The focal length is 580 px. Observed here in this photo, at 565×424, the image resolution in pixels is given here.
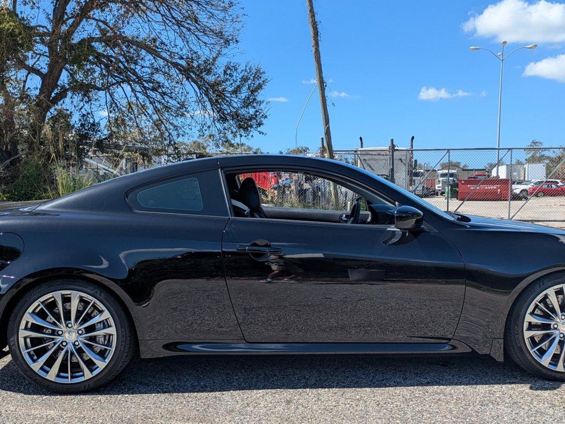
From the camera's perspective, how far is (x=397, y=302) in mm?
3428

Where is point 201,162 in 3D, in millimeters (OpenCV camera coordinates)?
(-518, -317, 3775)

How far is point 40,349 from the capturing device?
3493 millimetres

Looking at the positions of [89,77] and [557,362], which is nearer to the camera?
[557,362]

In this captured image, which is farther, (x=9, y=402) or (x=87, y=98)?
(x=87, y=98)

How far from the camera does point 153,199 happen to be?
3.69m

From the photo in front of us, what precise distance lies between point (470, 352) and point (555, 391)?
536 millimetres

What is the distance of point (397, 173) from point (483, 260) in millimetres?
14188

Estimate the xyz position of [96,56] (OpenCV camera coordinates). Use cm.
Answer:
(-505, -419, 1621)

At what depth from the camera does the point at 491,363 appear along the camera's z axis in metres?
3.89

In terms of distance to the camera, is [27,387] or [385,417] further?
[27,387]

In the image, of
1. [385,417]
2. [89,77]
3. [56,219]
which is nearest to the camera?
[385,417]

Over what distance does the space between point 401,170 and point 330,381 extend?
14249 mm

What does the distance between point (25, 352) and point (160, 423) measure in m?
1.02

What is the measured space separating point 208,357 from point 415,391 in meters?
1.33

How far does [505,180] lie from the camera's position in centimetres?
2081

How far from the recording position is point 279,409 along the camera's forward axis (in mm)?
3178

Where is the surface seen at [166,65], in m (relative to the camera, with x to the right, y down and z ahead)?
(-3.38, -4.24, 17.32)

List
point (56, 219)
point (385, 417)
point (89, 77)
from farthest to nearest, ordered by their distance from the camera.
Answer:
1. point (89, 77)
2. point (56, 219)
3. point (385, 417)

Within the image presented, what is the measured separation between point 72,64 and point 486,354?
1486cm

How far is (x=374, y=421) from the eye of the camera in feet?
9.80

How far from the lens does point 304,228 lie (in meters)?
3.54

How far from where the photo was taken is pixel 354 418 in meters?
3.03
